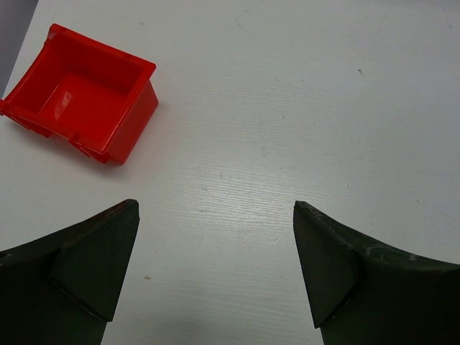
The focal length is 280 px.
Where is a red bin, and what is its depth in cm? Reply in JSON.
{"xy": [85, 91], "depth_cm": 39.7}
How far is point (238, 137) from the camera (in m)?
0.382
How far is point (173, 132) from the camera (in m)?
0.384
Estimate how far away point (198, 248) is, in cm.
34.2
